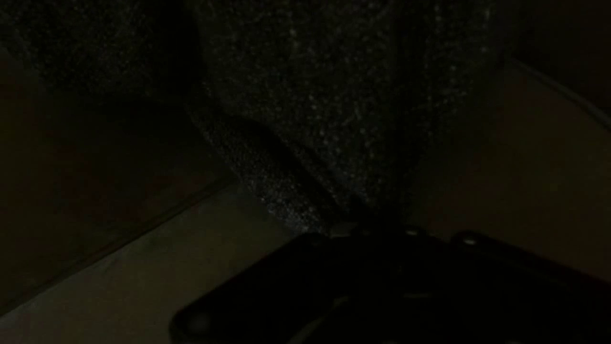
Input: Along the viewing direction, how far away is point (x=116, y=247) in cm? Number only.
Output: 23.1
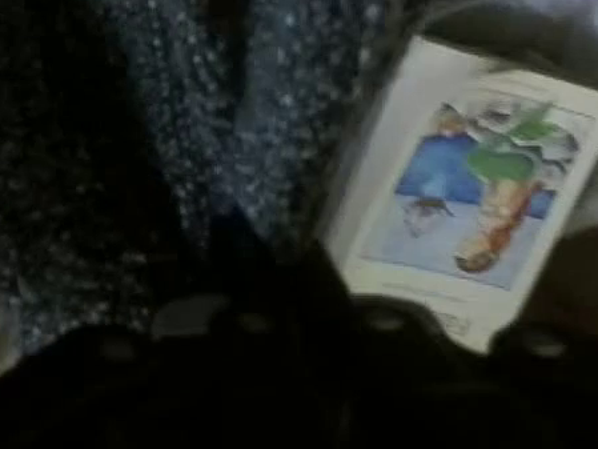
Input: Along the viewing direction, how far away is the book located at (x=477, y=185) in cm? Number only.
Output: 59.8
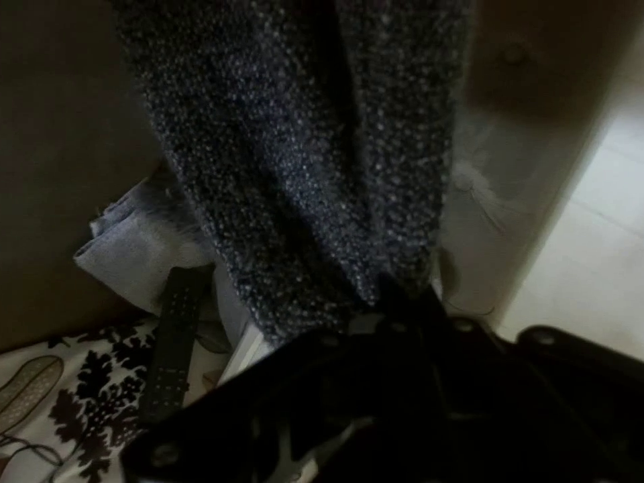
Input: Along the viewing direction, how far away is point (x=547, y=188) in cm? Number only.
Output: 62.8
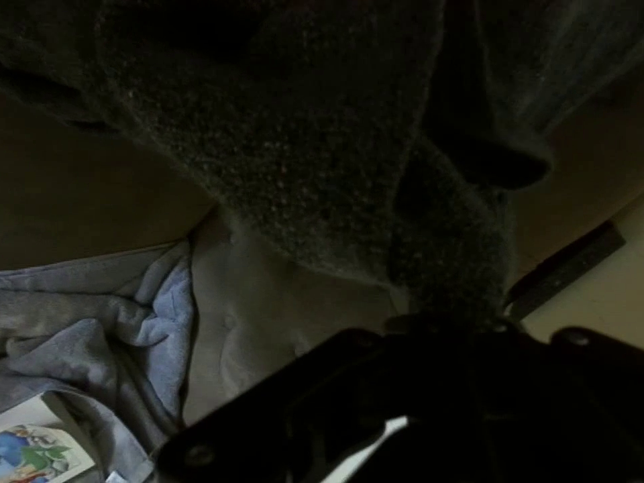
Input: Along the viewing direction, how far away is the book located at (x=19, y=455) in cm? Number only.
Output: 68.3
